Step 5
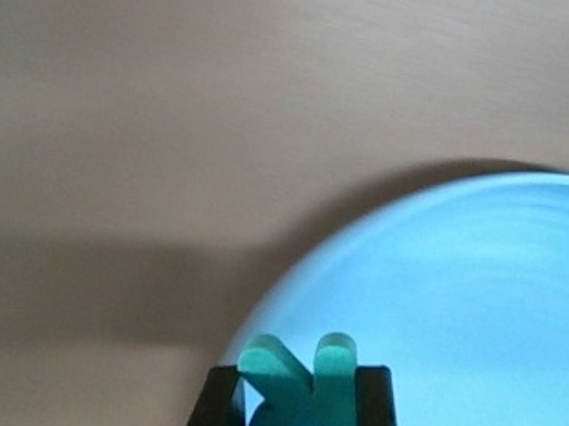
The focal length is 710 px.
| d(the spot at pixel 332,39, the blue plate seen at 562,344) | 13.2 cm |
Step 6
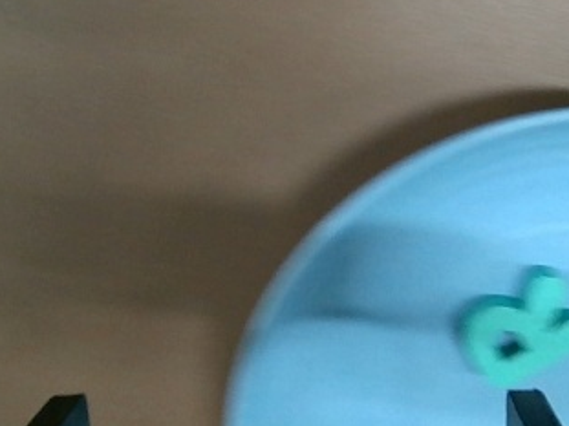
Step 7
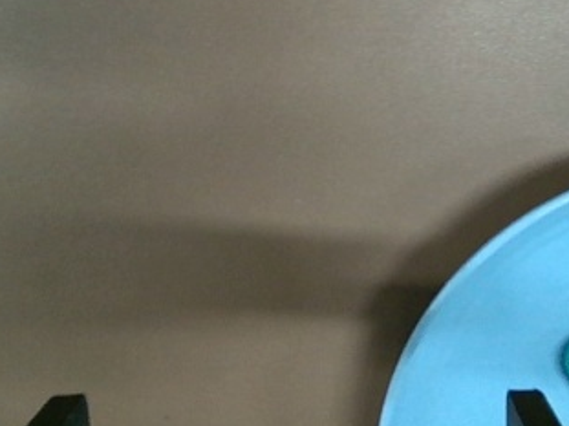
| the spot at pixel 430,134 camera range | 22.3 cm |
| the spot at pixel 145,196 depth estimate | 23.4 cm |
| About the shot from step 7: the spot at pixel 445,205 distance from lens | 22.9 cm |
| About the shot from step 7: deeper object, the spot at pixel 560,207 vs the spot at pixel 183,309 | the spot at pixel 183,309 |
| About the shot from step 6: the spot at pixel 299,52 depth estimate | 19.2 cm |
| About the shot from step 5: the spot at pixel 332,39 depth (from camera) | 21.5 cm |
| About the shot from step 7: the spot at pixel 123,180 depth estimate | 23.3 cm |
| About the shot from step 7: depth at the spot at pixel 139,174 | 23.2 cm |
